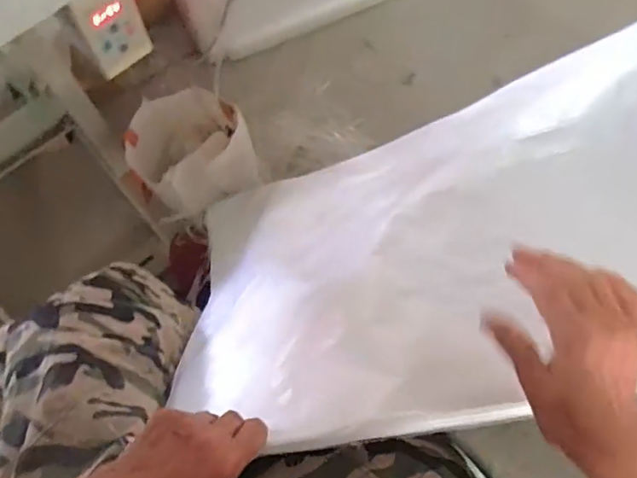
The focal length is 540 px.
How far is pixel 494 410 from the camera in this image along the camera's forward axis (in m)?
0.39

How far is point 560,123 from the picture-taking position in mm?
589

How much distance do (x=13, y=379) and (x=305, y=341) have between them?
26.7cm

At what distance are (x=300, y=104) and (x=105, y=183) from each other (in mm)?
436

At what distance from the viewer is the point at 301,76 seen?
44.14 inches

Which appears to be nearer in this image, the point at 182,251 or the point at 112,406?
the point at 112,406

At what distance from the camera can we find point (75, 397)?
1.466 ft

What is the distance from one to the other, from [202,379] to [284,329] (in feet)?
0.35

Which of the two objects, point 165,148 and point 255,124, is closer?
point 165,148

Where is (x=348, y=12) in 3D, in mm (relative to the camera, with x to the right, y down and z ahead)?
(61, -480, 1195)

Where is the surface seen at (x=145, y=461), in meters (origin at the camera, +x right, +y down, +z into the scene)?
(-0.117, 0.150, 0.346)

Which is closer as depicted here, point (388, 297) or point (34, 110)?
point (388, 297)

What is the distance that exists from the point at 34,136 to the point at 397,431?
828mm

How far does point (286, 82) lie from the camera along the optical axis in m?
1.11

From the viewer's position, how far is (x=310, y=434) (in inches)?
15.61

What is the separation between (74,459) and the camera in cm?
42.9

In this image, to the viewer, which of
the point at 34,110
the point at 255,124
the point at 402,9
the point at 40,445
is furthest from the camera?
the point at 402,9

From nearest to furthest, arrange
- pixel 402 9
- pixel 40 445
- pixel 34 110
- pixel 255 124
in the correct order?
pixel 40 445 < pixel 34 110 < pixel 255 124 < pixel 402 9

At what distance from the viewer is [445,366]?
417 millimetres

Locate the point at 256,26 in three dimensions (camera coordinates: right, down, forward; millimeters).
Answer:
(-130, -430, 1135)

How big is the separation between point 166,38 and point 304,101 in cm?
32.2

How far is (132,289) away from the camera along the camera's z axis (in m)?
0.66

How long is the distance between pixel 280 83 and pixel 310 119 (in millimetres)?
99
